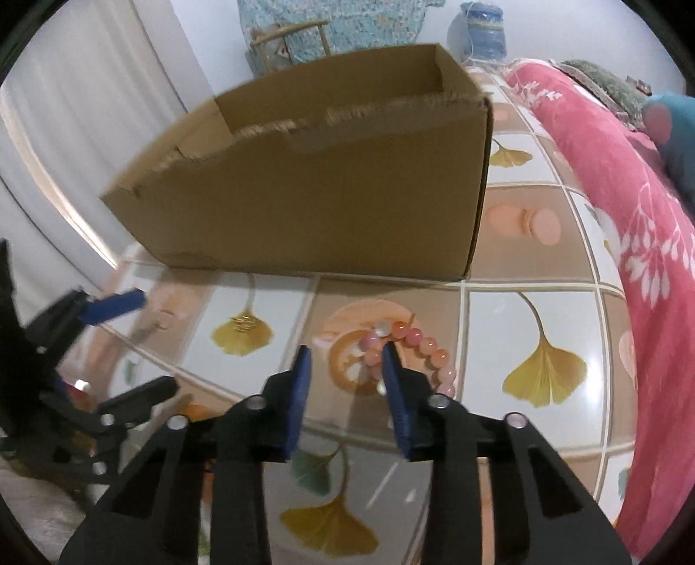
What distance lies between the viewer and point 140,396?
4.02 inches

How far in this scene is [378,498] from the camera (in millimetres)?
102

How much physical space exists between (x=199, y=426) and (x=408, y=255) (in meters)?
0.133

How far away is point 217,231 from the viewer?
6.65 inches

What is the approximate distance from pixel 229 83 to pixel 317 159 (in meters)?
1.829

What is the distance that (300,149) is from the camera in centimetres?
10.1

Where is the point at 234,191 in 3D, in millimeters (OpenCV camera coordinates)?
(-60, -52, 131)

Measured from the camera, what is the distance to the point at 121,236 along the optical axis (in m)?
0.990

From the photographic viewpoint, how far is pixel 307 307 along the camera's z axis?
6.94 inches

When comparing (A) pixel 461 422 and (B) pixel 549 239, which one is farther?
(B) pixel 549 239

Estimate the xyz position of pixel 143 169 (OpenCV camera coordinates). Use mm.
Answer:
(-210, -123, 198)

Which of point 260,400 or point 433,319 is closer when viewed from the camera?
point 260,400

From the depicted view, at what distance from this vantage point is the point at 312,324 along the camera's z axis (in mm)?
168

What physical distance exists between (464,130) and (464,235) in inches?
2.33

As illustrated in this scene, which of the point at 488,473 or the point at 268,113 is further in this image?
the point at 268,113

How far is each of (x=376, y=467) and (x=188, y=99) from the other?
1.931 m

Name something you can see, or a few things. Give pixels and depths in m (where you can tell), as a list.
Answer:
- pink bead bracelet [419,348]
- pink floral bedcover [630,217]
- open cardboard box [330,191]: 0.120 m

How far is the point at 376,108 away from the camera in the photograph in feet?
0.261
